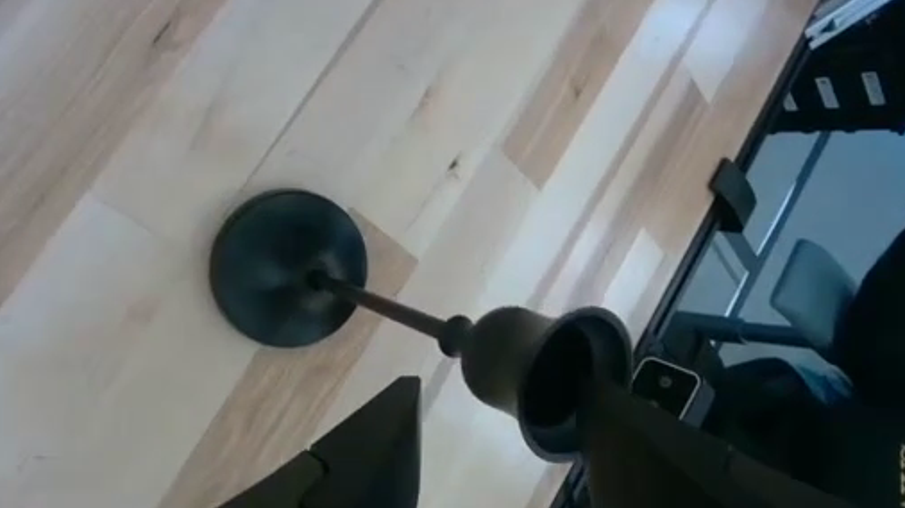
Prompt: Can you tell me the distance from the gripper's fingers to the black bell-shaped holder @ (290, 253)?
1) 104 millimeters
2) 151 millimeters
Response: 2

